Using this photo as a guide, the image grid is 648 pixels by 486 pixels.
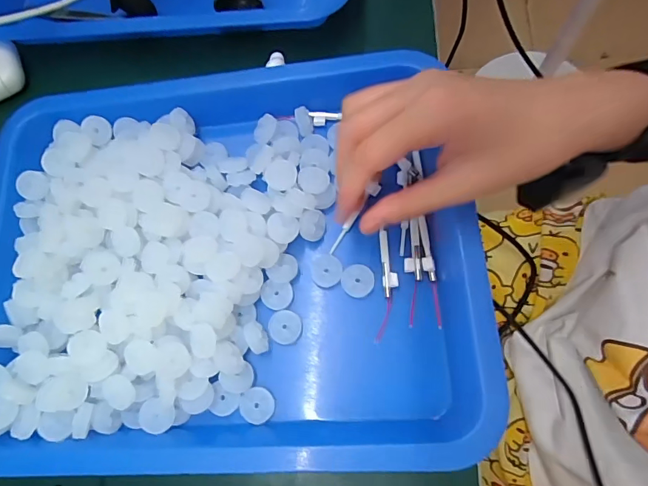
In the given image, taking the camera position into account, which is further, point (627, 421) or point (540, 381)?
point (540, 381)

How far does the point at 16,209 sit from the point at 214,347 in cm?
18.3

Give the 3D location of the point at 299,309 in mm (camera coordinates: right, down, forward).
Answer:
(-16, 44, 280)

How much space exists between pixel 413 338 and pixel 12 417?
0.823 ft

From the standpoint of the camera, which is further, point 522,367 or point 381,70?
point 522,367

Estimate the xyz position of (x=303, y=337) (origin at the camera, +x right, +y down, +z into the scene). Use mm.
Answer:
(-13, 61, 273)

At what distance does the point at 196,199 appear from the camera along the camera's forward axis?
0.28 meters

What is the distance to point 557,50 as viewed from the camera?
1097mm

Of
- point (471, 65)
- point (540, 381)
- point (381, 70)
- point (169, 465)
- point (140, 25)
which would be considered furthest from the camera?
point (471, 65)

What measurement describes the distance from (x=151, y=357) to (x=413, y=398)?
156mm

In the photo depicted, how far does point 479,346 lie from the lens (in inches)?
9.33

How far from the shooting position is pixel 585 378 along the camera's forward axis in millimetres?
386

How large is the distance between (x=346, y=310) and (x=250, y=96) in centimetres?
16.8

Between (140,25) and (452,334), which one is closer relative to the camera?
(452,334)

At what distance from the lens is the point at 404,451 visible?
0.728 ft

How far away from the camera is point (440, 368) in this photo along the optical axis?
25.9 centimetres

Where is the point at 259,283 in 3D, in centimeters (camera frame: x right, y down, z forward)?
(-4.1, 2.6, 27.2)

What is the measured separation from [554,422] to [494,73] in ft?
3.69

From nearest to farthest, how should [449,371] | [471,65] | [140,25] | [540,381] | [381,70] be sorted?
[449,371], [381,70], [140,25], [540,381], [471,65]

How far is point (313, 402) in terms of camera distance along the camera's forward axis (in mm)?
258

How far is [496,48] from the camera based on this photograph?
123.9 centimetres

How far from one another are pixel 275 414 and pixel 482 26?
4.007 feet

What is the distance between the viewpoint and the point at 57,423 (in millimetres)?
246
